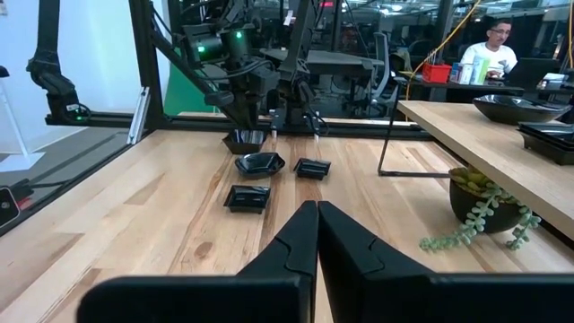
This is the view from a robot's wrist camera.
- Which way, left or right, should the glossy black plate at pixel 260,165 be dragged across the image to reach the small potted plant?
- right
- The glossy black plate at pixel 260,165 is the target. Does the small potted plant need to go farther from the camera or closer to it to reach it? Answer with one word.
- farther
